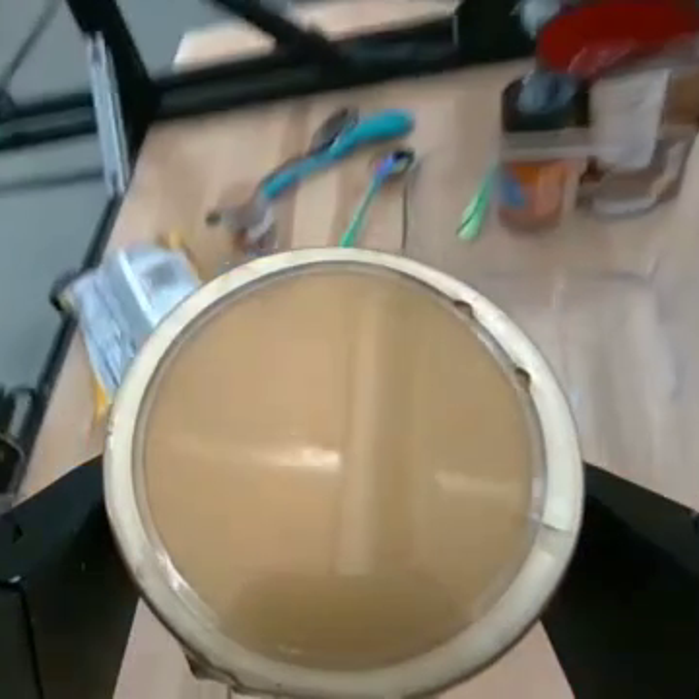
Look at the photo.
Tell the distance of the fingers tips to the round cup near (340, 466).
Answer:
2.9 centimetres
